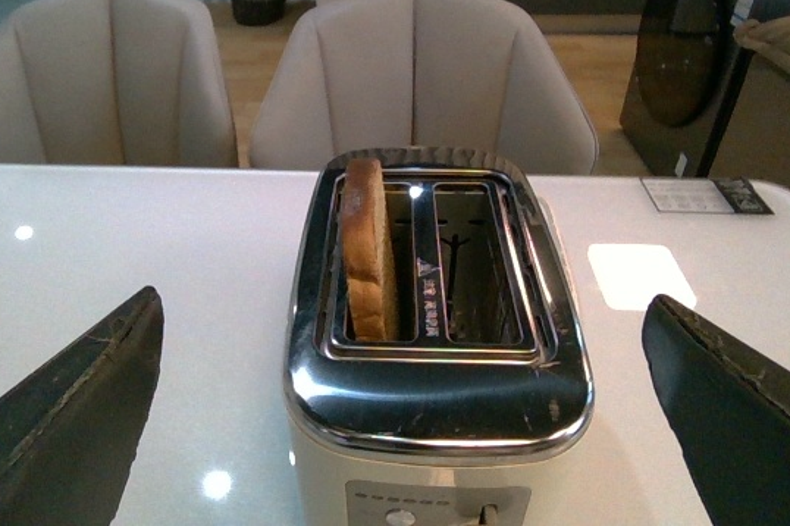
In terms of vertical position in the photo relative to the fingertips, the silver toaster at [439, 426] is further down.
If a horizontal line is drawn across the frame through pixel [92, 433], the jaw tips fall above it.
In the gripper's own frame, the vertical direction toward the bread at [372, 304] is down.
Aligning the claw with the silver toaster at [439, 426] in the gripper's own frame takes 29 mm right and 153 mm down.
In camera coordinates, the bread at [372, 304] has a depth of 318 mm.
